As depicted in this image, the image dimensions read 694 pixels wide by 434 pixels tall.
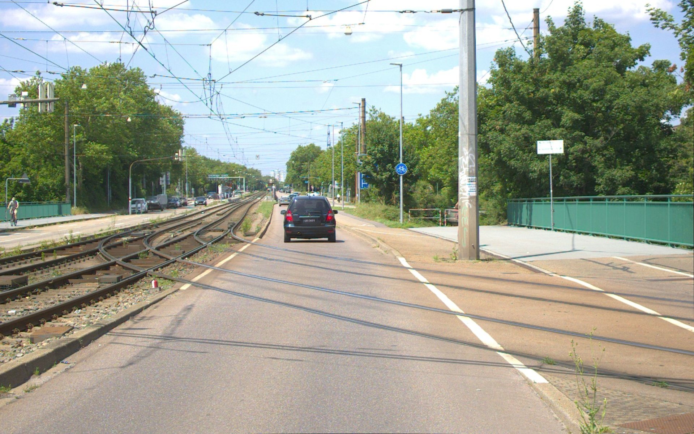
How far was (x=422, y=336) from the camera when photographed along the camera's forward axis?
13.6 m

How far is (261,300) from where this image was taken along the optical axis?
713 inches

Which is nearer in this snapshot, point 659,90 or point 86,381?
point 86,381

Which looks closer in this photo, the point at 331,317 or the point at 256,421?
the point at 256,421

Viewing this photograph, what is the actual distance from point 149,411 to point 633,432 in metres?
3.39

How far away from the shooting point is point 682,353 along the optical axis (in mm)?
12162

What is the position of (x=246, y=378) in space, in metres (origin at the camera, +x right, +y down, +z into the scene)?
(-0.83, 1.39, 10.44)

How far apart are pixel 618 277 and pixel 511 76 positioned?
34.7 meters

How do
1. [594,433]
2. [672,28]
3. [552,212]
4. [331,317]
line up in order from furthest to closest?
1. [552,212]
2. [672,28]
3. [331,317]
4. [594,433]

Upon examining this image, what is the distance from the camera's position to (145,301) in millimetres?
18888

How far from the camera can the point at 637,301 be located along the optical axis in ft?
57.3

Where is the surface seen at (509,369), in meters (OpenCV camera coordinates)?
(1.48, 1.39, 11.11)

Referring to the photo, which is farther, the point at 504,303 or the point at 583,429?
the point at 504,303

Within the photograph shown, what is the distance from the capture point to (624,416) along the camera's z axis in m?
8.31

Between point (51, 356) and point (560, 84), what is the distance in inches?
1858

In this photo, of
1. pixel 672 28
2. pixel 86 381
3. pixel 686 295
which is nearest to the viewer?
pixel 86 381

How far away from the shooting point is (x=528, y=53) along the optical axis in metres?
56.6

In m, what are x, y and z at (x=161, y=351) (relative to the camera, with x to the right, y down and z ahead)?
(-1.82, 1.36, 12.23)

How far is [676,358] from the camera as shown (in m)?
11.8

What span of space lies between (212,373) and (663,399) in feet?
12.5

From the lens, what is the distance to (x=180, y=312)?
16.2 metres

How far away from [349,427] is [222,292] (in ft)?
38.3

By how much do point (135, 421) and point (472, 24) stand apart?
839 inches
